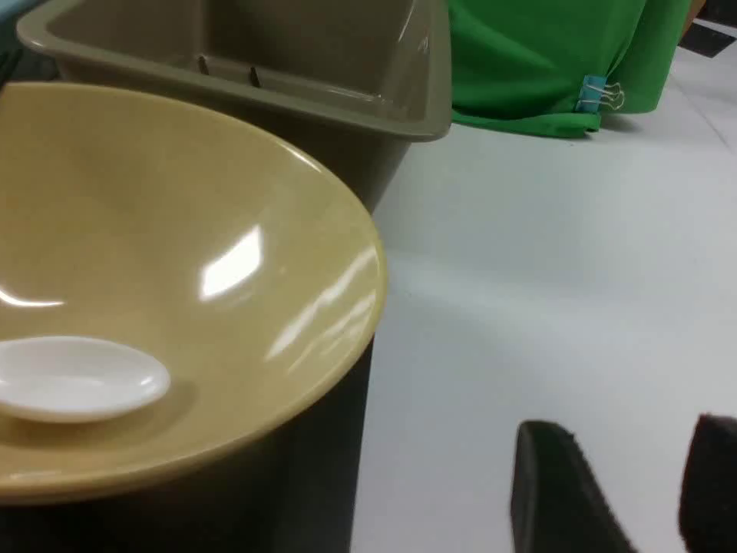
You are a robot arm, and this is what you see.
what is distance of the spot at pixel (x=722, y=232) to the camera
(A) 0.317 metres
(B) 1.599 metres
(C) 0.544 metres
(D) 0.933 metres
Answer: (C) 0.544 metres
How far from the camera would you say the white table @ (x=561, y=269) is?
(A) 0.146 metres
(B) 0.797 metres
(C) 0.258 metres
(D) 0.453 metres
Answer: (D) 0.453 metres
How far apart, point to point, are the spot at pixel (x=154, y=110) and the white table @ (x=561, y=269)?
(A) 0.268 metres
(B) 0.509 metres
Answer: (A) 0.268 metres
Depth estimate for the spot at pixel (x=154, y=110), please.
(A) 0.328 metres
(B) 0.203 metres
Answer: (A) 0.328 metres
